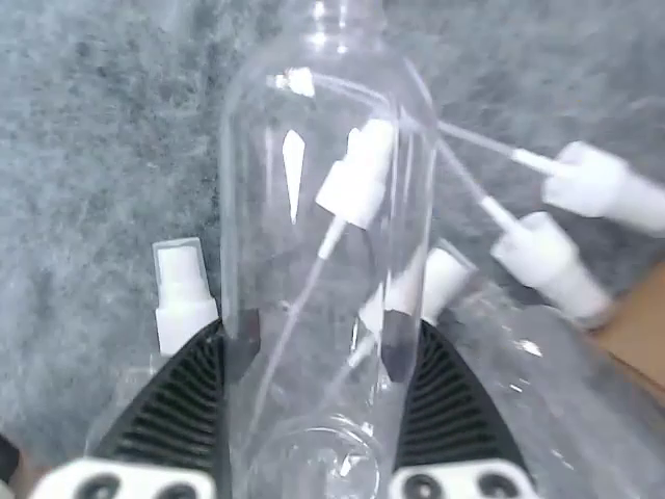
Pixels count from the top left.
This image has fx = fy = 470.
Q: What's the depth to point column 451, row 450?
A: ~84 mm
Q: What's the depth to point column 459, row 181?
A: ~188 mm
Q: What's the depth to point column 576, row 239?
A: ~188 mm
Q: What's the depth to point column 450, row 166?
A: ~187 mm
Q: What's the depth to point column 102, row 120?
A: ~199 mm
